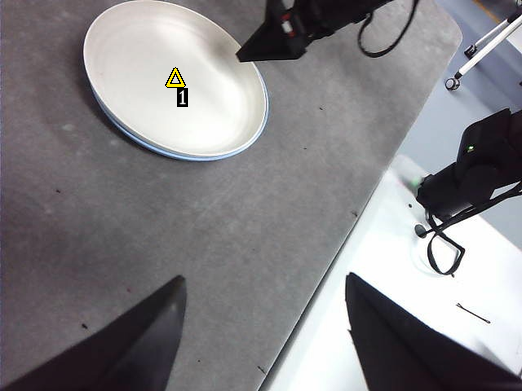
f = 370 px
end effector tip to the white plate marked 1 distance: 371 mm
